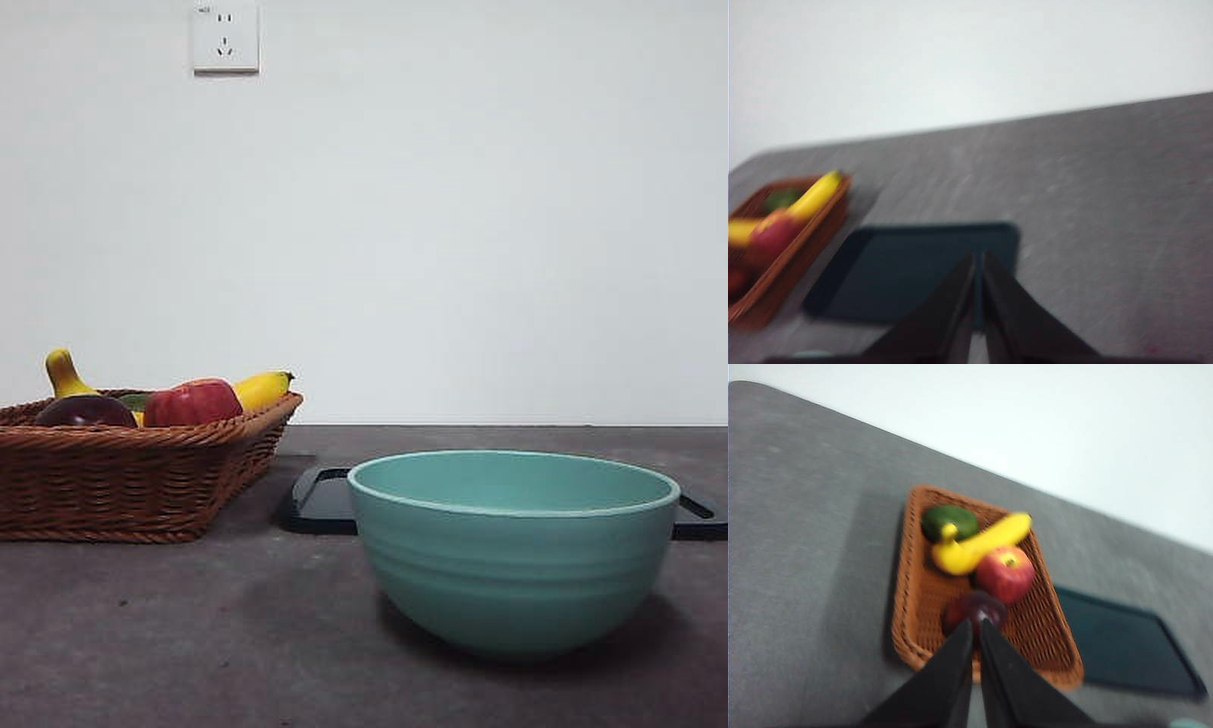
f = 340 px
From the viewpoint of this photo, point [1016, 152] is 0.637 meters away.
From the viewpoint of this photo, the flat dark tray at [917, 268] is 0.448 meters away.
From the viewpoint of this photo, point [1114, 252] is 0.401 meters away.
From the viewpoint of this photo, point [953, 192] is 0.580 meters away.
